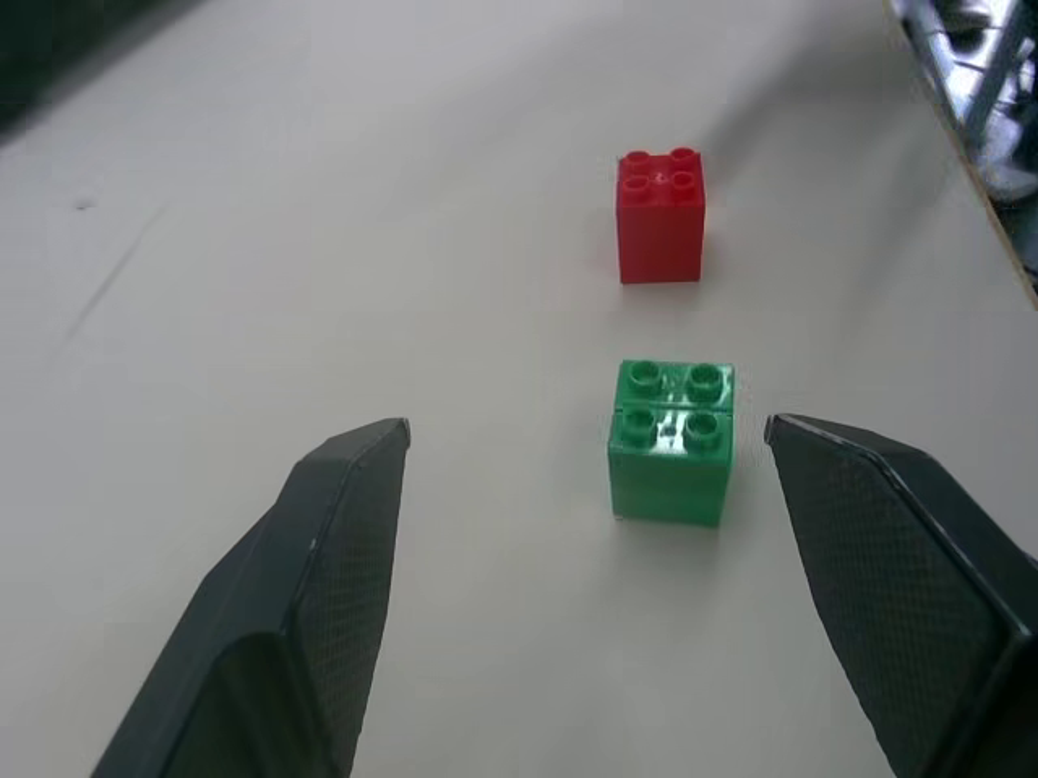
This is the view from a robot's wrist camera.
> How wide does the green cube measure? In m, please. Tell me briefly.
Best guess: 0.032 meters.
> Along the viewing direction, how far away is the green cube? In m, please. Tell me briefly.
I'd estimate 0.169 meters.
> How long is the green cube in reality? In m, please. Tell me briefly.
It's 0.046 meters long.
